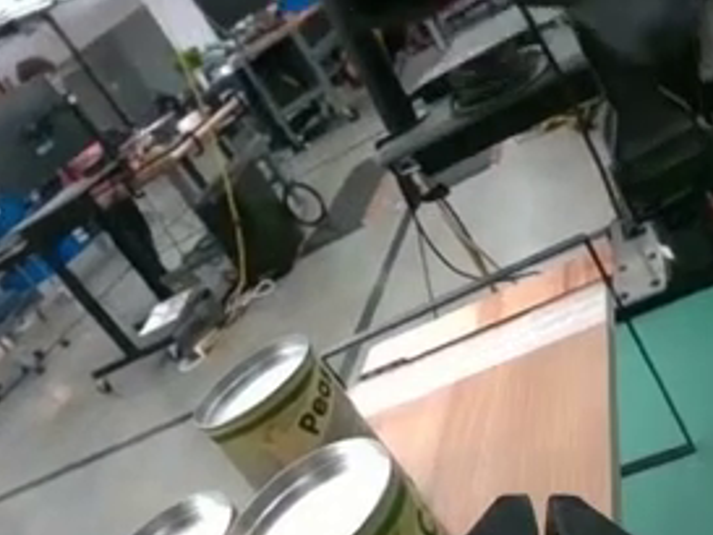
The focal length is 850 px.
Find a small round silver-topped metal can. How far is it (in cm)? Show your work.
Location: (278, 411)
Edge pixels: (223, 450), (338, 378)
Apparent size = sqrt((338 - 223)^2 + (450 - 378)^2) = 136 px
Real size: about 6.3 cm
Depth = focal length * real size / apparent size = 850 * 6.3 / 136 = 39.4 cm
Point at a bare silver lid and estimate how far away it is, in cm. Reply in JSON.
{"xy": [312, 507], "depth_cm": 28.3}
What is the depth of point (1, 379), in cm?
541.4
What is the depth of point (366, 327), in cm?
338.1
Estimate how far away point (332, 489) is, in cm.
28.6
